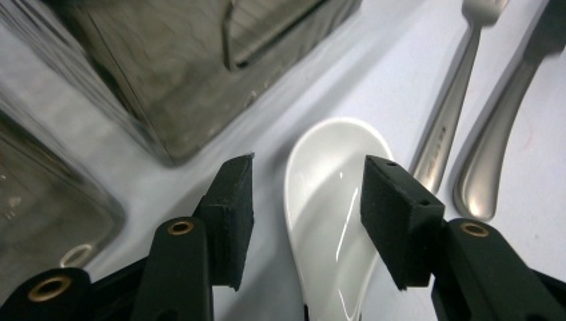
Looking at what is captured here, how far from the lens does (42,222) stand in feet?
0.346

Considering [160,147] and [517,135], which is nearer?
[160,147]

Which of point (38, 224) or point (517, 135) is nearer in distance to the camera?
point (38, 224)

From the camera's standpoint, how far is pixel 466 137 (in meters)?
0.145

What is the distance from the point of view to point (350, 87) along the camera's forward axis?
0.495ft

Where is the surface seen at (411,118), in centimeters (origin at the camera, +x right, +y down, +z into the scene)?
(6.5, -2.2, 14.6)

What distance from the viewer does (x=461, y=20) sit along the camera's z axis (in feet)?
0.598

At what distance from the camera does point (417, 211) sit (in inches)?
2.55

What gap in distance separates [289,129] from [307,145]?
23 mm

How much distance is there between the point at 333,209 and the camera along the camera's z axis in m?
0.107

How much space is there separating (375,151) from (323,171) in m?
0.026

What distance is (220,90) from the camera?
0.107 m

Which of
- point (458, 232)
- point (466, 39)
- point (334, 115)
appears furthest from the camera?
point (466, 39)

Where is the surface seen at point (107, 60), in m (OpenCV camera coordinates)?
(-0.041, -0.023, 0.066)

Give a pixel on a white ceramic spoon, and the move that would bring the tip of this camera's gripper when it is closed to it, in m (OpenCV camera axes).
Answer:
[326, 194], offset (0.007, 0.005, -0.004)

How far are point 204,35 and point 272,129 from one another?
0.061 meters

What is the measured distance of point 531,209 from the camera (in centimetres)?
13.2

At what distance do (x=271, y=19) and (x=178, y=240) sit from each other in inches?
3.20
